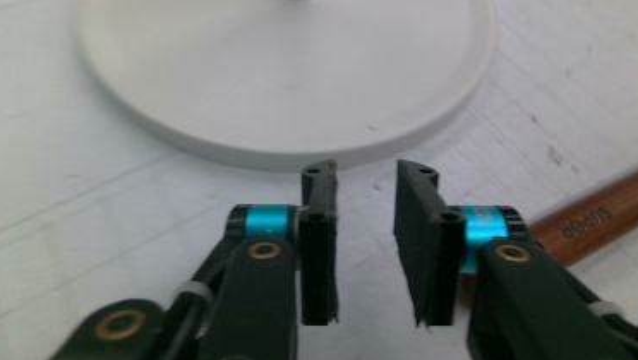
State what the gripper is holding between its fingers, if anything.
Nothing; the gap between the fingers is empty.
How much larger is the depth of the handle at x=619, y=210 than that of the spot at x=326, y=280 in centimeters? Digits only.
5.1
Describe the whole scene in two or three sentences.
A black two-fingered gripper with shiny blue parts points over a whitish surface with faint lines and small dark marks. A pale, round, flat object lies ahead of it, cut off by the top of the view. On the right is a brown, wood-like rod marked "SUPER", partly hidden by the gripper.
Depth reading at the spot at x=59, y=124 in centimeters? Digits only.
16.0
I'd like the distance from the camera to the spot at x=81, y=55. (Unit: centimeters) Digits only.
18.0
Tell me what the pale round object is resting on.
The pale round object is on the whitish surface marked with faint lines.
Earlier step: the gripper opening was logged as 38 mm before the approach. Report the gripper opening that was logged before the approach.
38 mm
